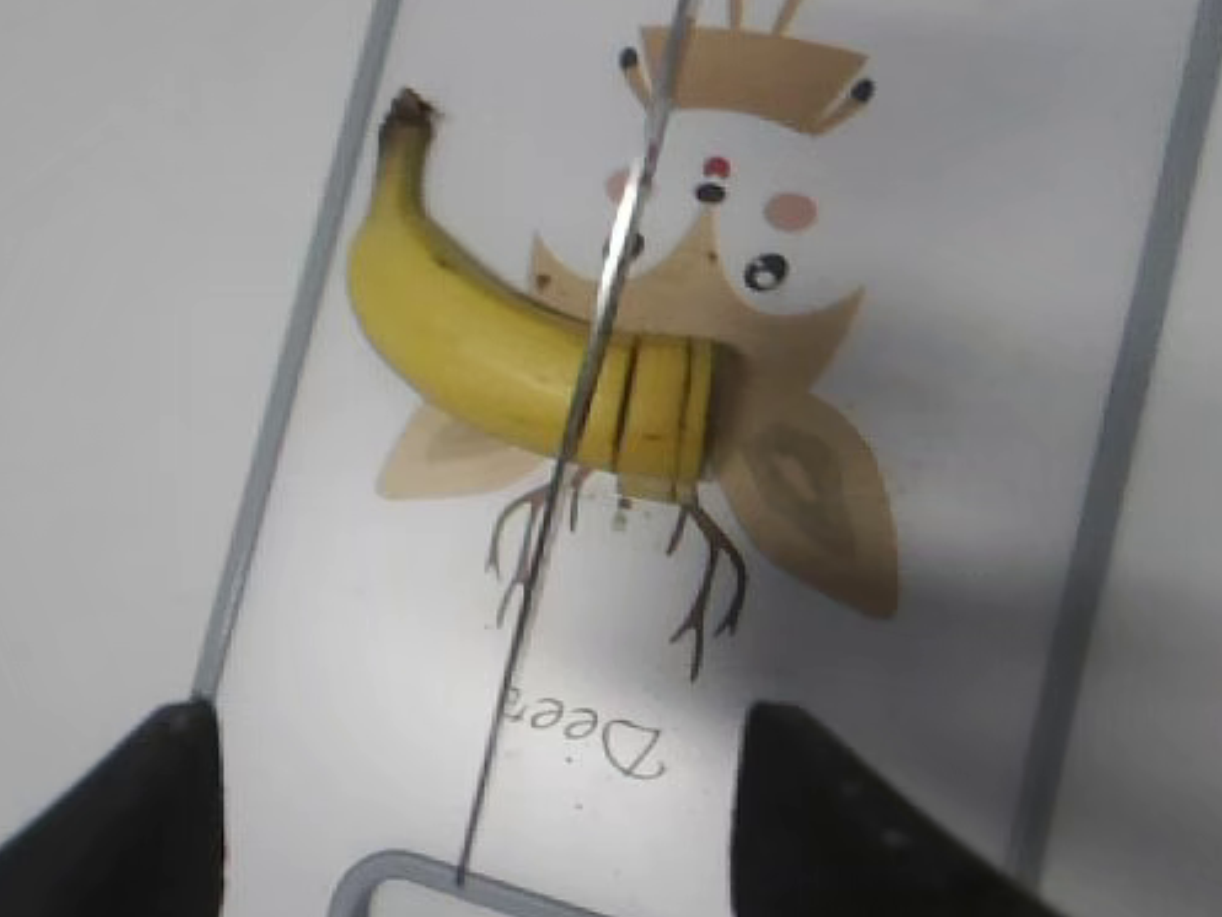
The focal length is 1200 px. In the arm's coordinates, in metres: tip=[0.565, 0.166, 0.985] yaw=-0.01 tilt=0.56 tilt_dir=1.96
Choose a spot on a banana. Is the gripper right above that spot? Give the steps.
Banana: pixel (485, 352)
Going straight down, the gripper lands at: (647, 721)
Offset right in the image ~ -0.035 m
Offset up in the image ~ 0.090 m
Image right, in the arm's axes = (cos(yaw), sin(yaw)) = (cos(-0.01), sin(-0.01)) = (1.000, -0.010)
Image up, in the arm's axes = (-sin(yaw), cos(yaw)) = (0.010, 1.000)
Move = offset right * image right + offset up * image up = -0.035 * (1.000, -0.010) + 0.090 * (0.010, 1.000) = (-0.034, 0.090) m
Goal = tip + move = (0.565, 0.166) + (-0.034, 0.090) = (0.531, 0.256) m
Length of the move = sqrt((-0.034)**2 + 0.090**2) = 0.096 m
Lined up (within 0.02 m)? 0.096 >= 0.02, so no
